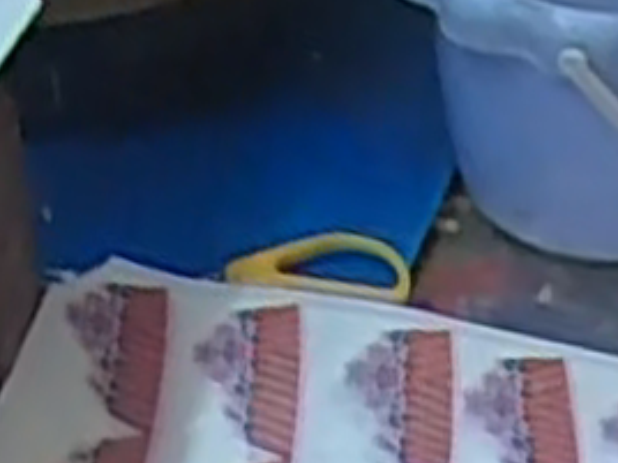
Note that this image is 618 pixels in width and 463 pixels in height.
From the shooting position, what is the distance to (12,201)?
0.497 m

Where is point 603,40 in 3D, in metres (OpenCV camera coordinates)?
(0.089, -0.058, 0.509)

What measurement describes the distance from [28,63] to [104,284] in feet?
0.338

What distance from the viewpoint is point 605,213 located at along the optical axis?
0.586m

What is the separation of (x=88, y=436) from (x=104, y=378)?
2.4 centimetres

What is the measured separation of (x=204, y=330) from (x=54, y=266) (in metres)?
0.069

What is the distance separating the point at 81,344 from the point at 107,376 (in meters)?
0.015

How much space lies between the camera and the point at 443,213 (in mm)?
634

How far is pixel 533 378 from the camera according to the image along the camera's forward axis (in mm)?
550

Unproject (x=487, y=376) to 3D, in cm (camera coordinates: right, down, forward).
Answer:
(5.8, 4.7, 55.0)

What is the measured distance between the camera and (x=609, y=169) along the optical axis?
0.562 m

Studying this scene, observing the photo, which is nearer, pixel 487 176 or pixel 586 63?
pixel 586 63

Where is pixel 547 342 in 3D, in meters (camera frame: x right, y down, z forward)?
(0.080, 0.037, 0.563)

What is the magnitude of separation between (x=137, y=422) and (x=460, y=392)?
4.09 inches

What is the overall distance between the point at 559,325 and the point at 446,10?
0.115 m

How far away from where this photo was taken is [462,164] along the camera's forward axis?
62.7cm

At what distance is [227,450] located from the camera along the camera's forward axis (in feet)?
1.719

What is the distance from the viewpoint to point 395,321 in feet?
1.837

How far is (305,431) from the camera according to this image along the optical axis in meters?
0.535
